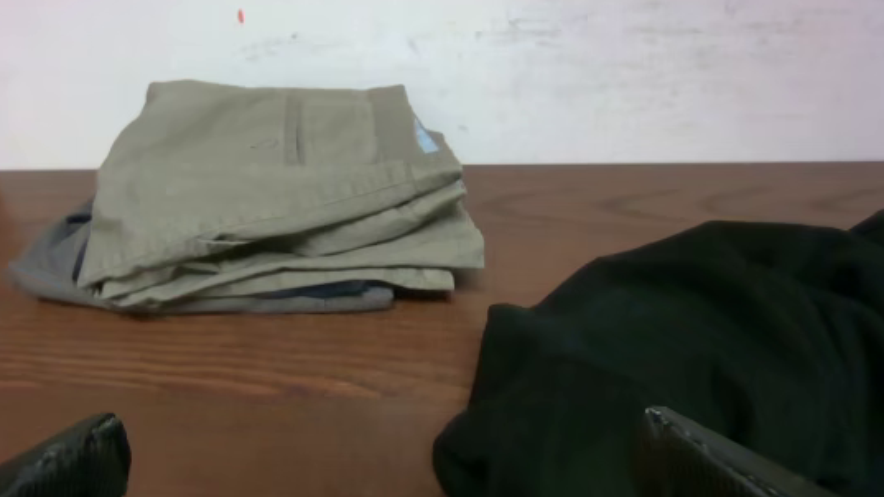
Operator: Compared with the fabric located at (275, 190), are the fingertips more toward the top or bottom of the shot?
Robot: bottom
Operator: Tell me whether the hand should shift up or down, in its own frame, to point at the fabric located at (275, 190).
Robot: down
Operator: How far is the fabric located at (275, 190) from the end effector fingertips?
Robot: 29.8 cm
